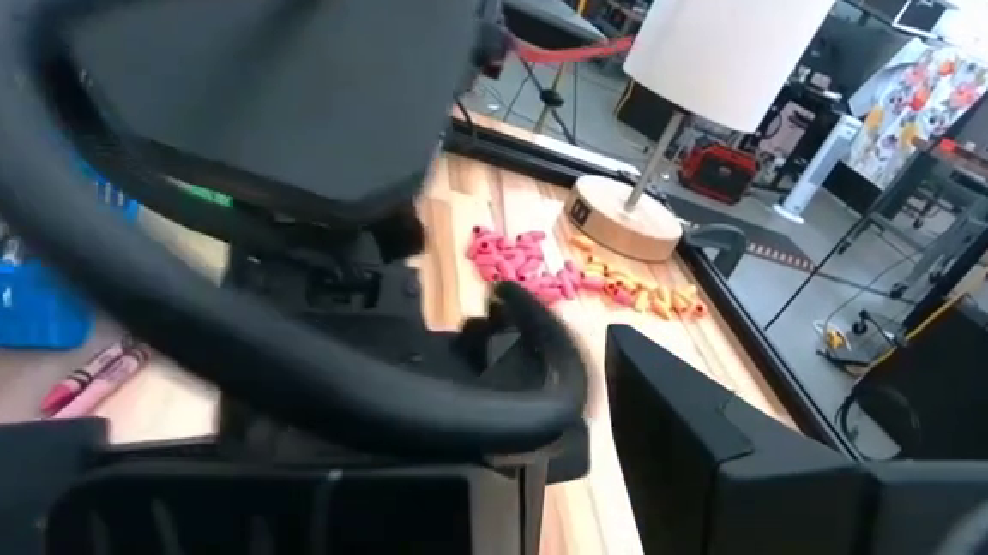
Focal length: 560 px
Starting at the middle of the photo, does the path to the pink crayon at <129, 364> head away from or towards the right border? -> away from
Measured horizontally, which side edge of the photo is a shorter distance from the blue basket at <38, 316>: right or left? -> left
